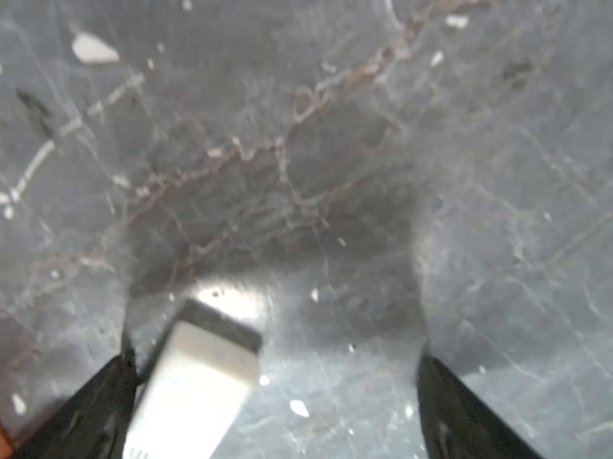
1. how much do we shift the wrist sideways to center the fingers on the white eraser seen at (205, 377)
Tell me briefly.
Best guess: 2.1 cm left.
